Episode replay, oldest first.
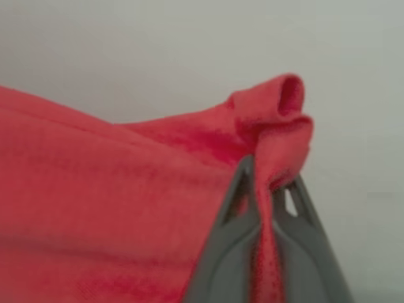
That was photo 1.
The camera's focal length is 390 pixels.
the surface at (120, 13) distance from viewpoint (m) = 0.275
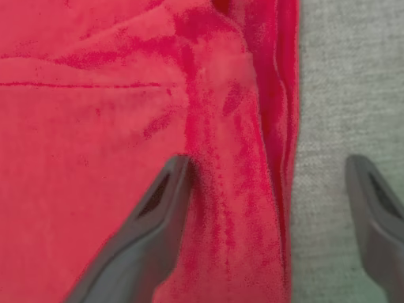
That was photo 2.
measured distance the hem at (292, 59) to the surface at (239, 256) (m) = 0.058
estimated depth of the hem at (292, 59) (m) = 0.109
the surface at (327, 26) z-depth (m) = 0.109
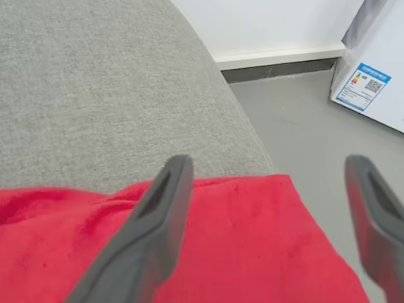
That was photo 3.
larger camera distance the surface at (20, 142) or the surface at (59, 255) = surface at (20, 142)
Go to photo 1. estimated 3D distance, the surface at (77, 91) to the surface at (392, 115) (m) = 0.246
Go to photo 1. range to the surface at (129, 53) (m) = 0.291
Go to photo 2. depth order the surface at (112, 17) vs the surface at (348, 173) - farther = surface at (112, 17)
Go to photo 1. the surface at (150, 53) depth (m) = 0.289
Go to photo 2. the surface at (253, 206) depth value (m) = 0.107
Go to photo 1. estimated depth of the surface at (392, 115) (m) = 0.281
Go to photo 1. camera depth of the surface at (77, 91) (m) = 0.316
